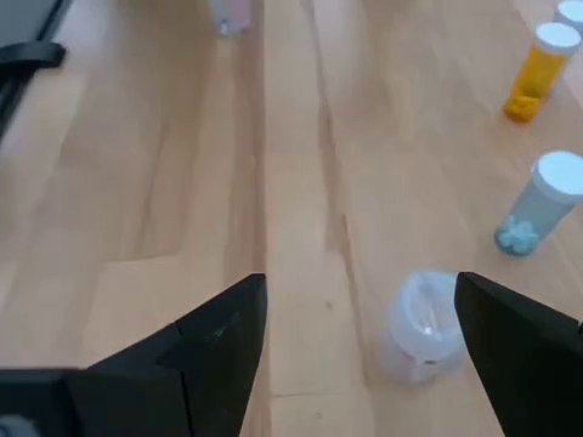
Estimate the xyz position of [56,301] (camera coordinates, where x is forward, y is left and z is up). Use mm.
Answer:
(217, 124, -44)

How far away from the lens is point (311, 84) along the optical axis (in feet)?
0.996

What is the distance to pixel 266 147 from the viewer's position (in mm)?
270

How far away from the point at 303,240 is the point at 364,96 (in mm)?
133

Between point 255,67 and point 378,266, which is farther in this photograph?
point 255,67

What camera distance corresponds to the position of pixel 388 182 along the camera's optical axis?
0.247 meters

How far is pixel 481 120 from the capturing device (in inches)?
10.70

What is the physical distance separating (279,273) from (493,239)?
124mm

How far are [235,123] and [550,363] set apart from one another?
25.3 cm

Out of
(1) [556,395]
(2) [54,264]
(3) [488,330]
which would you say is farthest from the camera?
(2) [54,264]

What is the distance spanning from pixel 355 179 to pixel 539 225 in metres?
0.108

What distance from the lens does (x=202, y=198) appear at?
249 mm

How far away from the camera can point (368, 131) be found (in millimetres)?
272

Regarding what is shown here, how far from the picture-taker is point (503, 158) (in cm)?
25.2

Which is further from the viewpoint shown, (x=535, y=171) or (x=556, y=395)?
(x=535, y=171)

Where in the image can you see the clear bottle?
(424, 327)

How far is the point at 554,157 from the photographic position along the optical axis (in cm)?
17.3

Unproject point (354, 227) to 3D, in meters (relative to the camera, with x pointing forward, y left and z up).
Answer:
(0.230, -0.037, -0.005)
